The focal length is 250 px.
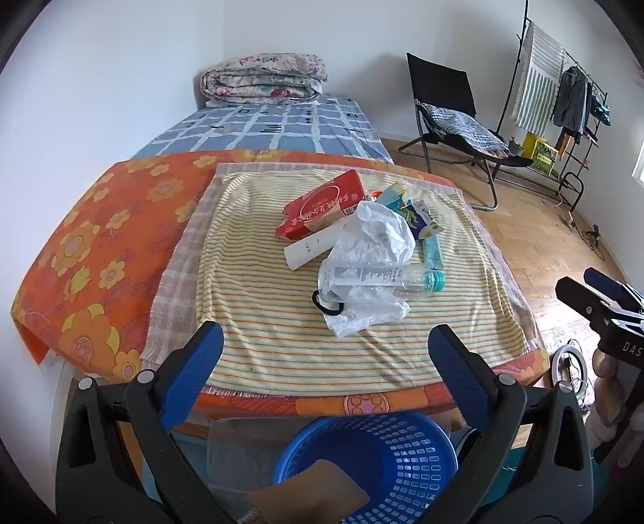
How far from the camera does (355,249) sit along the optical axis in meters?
0.305

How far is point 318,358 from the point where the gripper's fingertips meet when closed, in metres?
0.168

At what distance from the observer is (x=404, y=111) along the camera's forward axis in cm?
163.8

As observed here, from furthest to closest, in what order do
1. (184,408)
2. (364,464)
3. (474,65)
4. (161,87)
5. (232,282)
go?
(474,65) > (161,87) > (364,464) > (232,282) > (184,408)

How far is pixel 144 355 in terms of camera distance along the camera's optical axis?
0.240m

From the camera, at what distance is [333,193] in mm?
370

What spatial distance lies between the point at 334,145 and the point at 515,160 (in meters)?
1.029

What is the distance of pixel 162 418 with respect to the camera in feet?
0.169

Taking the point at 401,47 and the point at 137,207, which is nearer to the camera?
the point at 137,207

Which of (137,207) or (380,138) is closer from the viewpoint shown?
(137,207)

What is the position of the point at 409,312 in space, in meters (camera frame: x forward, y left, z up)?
(0.327, -0.122, -0.081)

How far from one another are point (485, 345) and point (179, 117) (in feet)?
4.914

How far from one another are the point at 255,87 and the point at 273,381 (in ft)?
4.775

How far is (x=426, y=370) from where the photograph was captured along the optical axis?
0.274 meters

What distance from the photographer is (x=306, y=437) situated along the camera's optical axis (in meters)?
0.256

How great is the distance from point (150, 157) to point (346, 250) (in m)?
0.749

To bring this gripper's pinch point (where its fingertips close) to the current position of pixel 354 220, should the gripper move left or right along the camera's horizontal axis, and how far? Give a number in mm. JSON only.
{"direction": "right", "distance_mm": 36}

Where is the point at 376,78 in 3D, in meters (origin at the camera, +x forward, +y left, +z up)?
(1.473, -0.395, 1.303)

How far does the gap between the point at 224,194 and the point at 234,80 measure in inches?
44.17

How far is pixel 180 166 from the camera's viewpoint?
0.578 meters

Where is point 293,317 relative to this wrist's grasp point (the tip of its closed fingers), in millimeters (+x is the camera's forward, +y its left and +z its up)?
(172, 37, -44)

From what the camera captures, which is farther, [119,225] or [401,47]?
[401,47]

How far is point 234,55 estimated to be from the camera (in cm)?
130.5

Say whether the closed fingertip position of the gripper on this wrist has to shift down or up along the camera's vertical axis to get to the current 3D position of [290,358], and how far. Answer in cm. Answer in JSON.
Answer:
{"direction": "down", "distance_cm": 8.7}

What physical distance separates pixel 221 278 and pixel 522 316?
0.519 metres

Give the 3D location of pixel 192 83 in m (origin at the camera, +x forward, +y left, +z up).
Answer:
(1.016, 0.745, 0.970)

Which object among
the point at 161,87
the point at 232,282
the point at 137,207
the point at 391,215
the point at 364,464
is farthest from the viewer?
the point at 161,87
